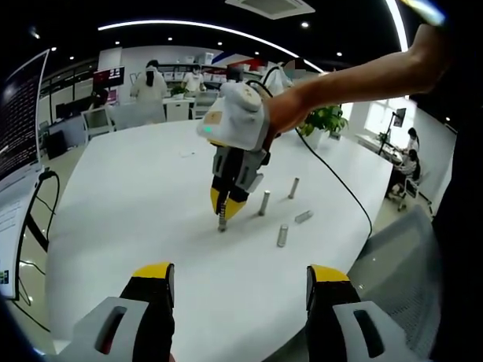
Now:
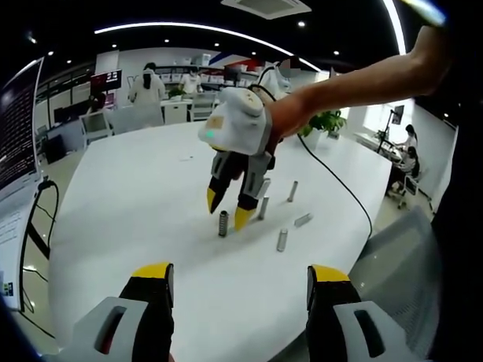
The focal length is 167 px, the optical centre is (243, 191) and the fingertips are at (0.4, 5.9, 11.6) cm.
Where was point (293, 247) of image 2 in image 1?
[293, 243]
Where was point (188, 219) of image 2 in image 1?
[188, 215]
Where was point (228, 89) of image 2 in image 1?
[227, 84]
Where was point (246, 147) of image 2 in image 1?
[244, 142]
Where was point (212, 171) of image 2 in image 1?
[213, 169]
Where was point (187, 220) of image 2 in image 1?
[188, 216]
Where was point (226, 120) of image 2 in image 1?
[225, 116]
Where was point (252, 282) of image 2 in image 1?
[252, 277]
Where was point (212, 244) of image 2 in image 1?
[212, 239]
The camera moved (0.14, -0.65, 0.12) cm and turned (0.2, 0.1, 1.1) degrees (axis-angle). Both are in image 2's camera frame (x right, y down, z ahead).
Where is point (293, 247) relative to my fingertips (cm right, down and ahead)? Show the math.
Same point in image 1: (293, 243)
Lens distortion: small
With the camera's turn undone = (293, 243) rotated by (-0.2, -0.1, -1.1) degrees = (294, 243)
Shift in y = 243 - 247 = -4 px, too small to triangulate
Estimated depth ≈ 30.1 cm
Right of the camera ≈ 9.7 cm
Down from the camera ≈ 11.0 cm
Offset = (right, down, depth) - fingertips = (9.7, 11.0, 30.1) - (0.4, 5.9, 11.6) = (9.3, 5.1, 18.5) cm
Between the fingers? no
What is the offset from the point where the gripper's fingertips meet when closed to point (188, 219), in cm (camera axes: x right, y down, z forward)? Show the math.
Same point in image 1: (188, 215)
Lens distortion: small
With the camera's turn undone = (188, 215) rotated by (-0.2, -0.1, -1.1) degrees = (188, 217)
Shift in y = 217 - 219 = -2 px, too small to triangulate
Estimated depth ≈ 32.9 cm
Right of the camera ≈ -11.4 cm
Down from the camera ≈ 6.0 cm
Offset = (right, down, depth) - fingertips = (-11.4, 6.0, 32.9) - (0.4, 5.9, 11.6) = (-11.8, 0.1, 21.3) cm
Between the fingers? no
